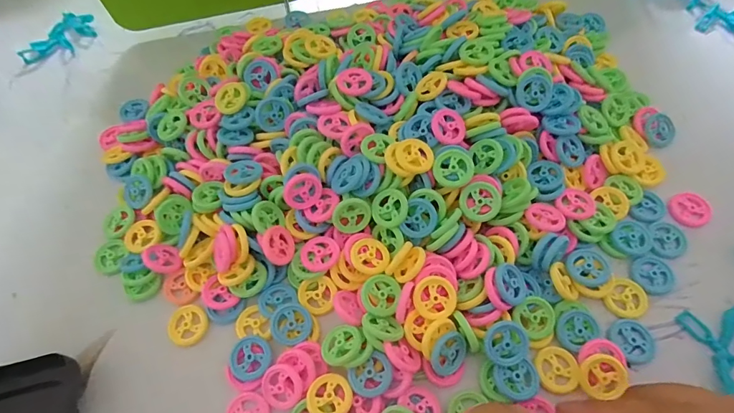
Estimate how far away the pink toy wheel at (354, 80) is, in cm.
33.9
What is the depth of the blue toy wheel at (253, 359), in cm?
28.2
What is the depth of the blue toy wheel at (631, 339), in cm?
27.8
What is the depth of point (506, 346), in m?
0.264
